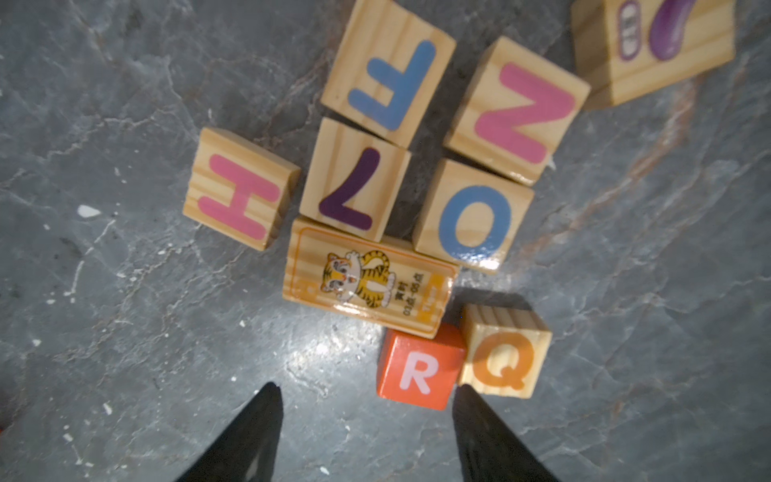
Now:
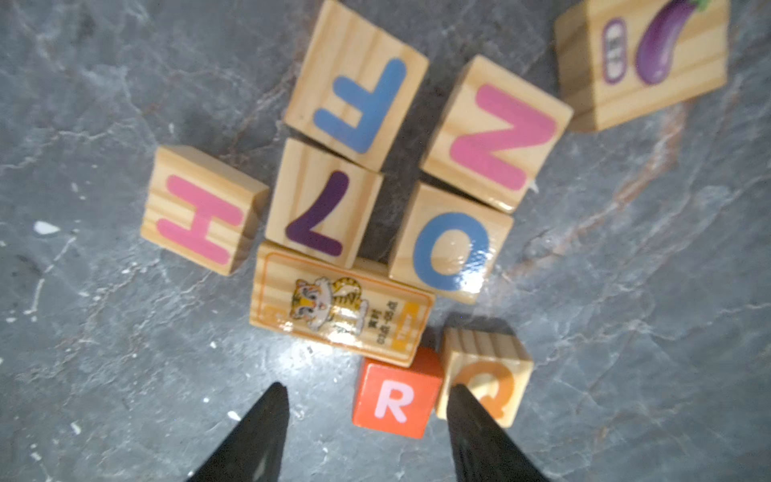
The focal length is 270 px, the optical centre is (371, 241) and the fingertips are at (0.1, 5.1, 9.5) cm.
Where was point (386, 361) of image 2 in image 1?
[412, 332]
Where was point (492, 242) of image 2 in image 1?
[514, 214]
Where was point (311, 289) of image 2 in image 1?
[342, 263]
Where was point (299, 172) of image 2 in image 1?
[333, 149]
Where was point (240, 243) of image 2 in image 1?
[275, 220]
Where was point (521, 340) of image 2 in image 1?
[539, 314]
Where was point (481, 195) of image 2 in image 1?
[504, 169]
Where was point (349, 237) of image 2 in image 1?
[379, 211]
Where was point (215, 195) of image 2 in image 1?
[254, 172]
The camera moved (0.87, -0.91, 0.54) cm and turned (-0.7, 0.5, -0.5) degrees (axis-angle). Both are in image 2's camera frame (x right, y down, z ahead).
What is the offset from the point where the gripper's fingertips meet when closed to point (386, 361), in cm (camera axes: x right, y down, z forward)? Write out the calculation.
In image 1: (412, 332)
Lens distortion: small
Without the rotation = (412, 332) rotated by (0.7, -0.5, 0.5) degrees = (409, 329)
Parallax in y = 329 - 361 = -32 px
Pixels from centre = 329 - 241 = 88 px
Depth = (focal length * move down - pixels from centre * move ahead) / parallax = (270 * (-0.91) - 88 * 0.54) / (-32) = (-245.7 - 47.52) / (-32) = -293.22 / (-32) = 9.2 cm
Right of the camera ≈ 0.5 cm
Down from the camera ≈ 3.8 cm
From the fingertips = (right, down, depth) - fingertips = (0.5, 3.8, 9.2) - (0.1, 5.1, 9.5) = (0.4, -1.3, -0.3) cm
Between the fingers? maybe
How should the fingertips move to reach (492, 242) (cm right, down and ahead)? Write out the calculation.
In image 1: (514, 214)
Lens distortion: small
Without the rotation = (514, 214) rotated by (0.7, -0.5, 0.5) degrees = (511, 212)
Parallax in y = 212 - 242 = -30 px
Pixels from centre = 212 - 241 = -29 px
Depth = (focal length * move down - pixels from centre * move ahead) / parallax = (270 * (-0.91) - (-29) * 0.54) / (-30) = (-245.7 - (-15.66)) / (-30) = -230.04 / (-30) = 7.7 cm
Right of the camera = (x - centre x) * depth / focal length = (492 - 371) * 7.7 / 270 = 3.5 cm
Down from the camera = (y - centre y) * depth / focal length = (242 - 241) * 7.7 / 270 = 0.0 cm
From the fingertips = (right, down, depth) - fingertips = (3.5, 0.0, 7.7) - (0.1, 5.1, 9.5) = (3.4, -5.1, -1.8) cm
Between the fingers? no
